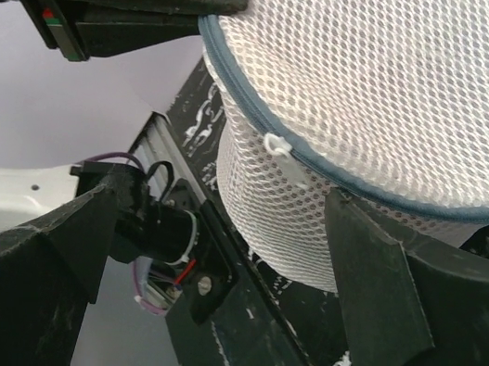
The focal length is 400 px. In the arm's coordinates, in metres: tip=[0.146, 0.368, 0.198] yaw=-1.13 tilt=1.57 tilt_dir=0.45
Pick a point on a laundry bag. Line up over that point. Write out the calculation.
Laundry bag: at (414, 64)
Where the gripper would land: (303, 234)
Offset right in the image ≈ 0.069 m
Offset up in the image ≈ 0.048 m
Image right, in the arm's axes = (cos(yaw), sin(yaw)) = (cos(-1.13), sin(-1.13)) = (0.427, -0.904)
Image up, in the arm's axes = (-sin(yaw), cos(yaw)) = (0.904, 0.427)
Move = offset right × image right + offset up × image up = 0.069 × (0.427, -0.904) + 0.048 × (0.904, 0.427) = (0.073, -0.042) m
Goal = tip + move = (0.146, 0.368) + (0.073, -0.042) = (0.219, 0.326) m
Length of the move = √(0.073² + (-0.042)²) = 0.084 m
Lined up to begin with (within 0.02 m)? 0.084 ≥ 0.02, so no
